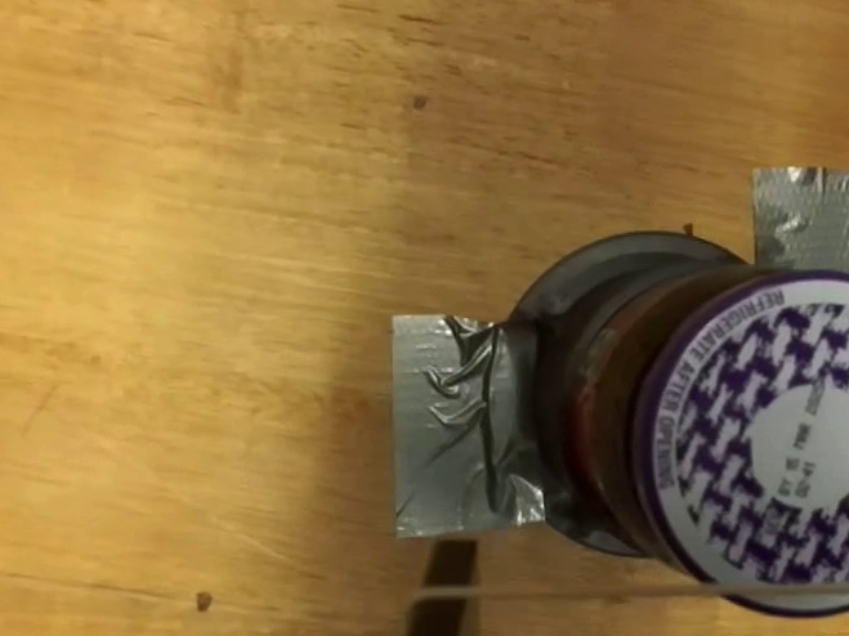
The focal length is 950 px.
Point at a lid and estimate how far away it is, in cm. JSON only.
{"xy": [803, 447], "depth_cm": 17.3}
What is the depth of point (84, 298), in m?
0.286
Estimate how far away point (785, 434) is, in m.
0.172
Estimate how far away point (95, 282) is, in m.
0.286
